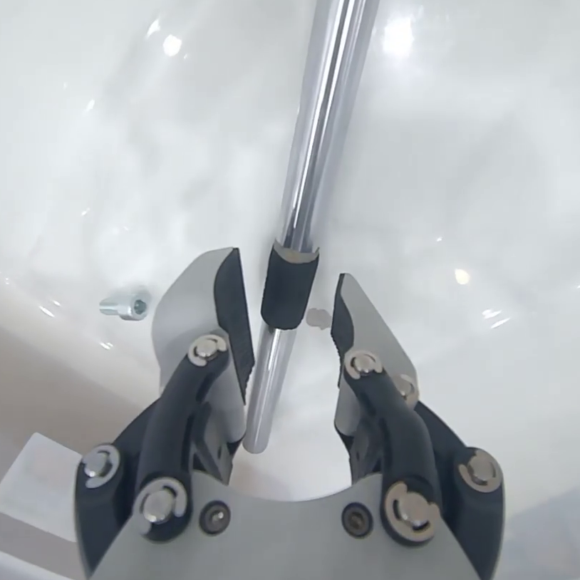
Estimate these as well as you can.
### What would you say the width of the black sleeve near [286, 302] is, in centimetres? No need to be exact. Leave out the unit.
2

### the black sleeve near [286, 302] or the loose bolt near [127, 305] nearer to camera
black sleeve

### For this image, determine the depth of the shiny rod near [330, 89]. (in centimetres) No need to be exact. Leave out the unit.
10

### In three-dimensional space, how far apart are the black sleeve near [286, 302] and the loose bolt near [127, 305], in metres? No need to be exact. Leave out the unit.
0.08

